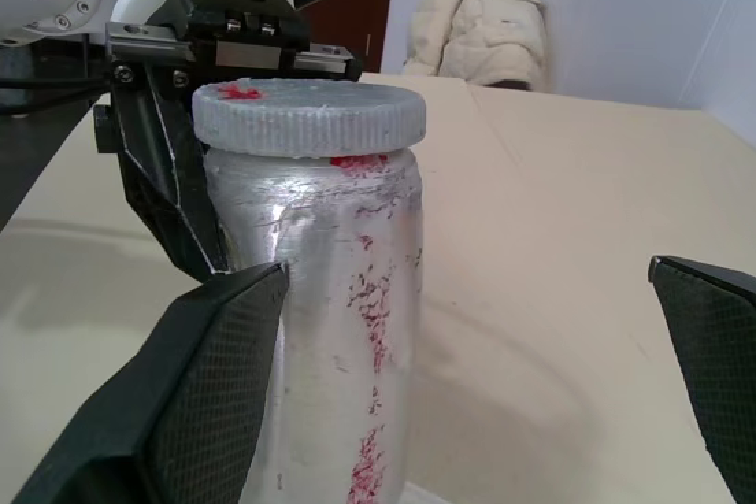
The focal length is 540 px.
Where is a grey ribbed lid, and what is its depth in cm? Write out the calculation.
Position in the image: (284, 118)
Edge pixels: (195, 119), (425, 119)
Apparent span = 425 - 195 = 230 px
Actual span ≈ 5.0 cm
Depth = focal length · actual span / apparent span = 540 · 5.0 / 230 = 11.7 cm
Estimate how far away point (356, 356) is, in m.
0.12
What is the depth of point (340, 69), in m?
0.18
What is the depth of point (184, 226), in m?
0.12
